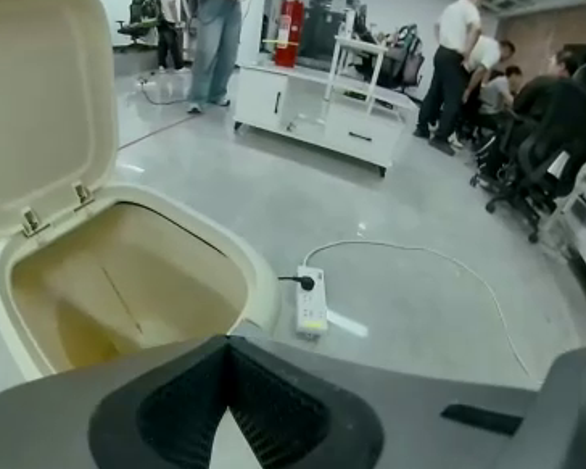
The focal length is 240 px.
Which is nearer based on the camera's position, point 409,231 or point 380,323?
point 380,323

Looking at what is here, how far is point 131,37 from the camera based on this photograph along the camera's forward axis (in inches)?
121.33

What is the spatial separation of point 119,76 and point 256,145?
301.0 centimetres

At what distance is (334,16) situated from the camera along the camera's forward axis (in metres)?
4.524

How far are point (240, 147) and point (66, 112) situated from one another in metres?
1.218

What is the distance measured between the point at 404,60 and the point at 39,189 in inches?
148.40

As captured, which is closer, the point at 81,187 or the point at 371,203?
the point at 81,187

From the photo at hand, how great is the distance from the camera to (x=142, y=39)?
10.583 ft

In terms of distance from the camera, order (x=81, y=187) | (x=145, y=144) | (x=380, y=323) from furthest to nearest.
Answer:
(x=145, y=144)
(x=380, y=323)
(x=81, y=187)

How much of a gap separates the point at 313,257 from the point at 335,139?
844 millimetres

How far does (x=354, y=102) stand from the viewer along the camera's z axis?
1.319 metres

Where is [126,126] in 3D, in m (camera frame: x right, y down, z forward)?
(-1.064, -0.728, 1.260)

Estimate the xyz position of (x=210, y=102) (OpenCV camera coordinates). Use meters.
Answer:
(-0.680, -1.177, 1.882)

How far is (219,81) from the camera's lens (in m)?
1.774

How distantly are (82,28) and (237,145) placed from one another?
1.234 meters

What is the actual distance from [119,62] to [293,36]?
10.327 ft

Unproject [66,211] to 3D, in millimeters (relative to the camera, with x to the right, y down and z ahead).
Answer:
(-263, -25, 206)

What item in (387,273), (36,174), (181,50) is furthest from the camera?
(181,50)

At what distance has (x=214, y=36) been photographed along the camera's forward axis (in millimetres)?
1441

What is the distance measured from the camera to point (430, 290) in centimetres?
89.6

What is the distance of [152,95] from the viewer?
6.042ft

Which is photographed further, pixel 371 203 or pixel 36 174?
pixel 371 203

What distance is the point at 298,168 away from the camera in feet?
4.264
